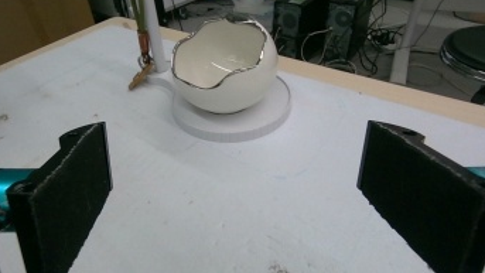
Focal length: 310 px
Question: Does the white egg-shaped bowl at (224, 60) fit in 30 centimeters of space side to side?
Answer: yes

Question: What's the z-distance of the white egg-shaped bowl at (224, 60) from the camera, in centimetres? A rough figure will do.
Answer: 42 centimeters

